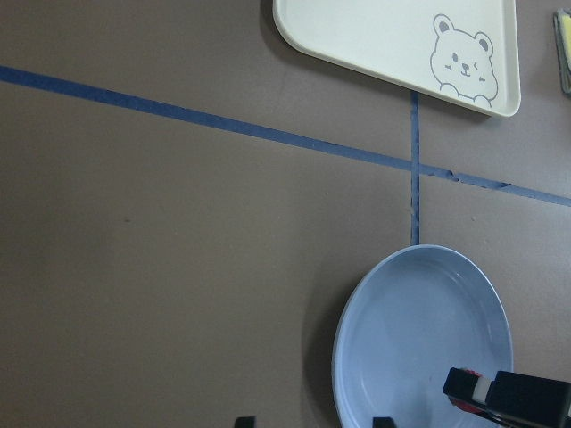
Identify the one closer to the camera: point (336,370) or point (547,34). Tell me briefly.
Point (336,370), it seems.
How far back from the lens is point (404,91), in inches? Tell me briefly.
Maybe 15.9 in.
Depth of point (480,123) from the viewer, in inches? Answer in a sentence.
It's roughly 17.7 in from the lens.
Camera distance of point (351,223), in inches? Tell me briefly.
Estimated at 14.1 in.
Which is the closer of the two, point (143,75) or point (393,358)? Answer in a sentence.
Pretty sure it's point (143,75).
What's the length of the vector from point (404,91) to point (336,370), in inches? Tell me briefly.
Approximately 10.5 in.
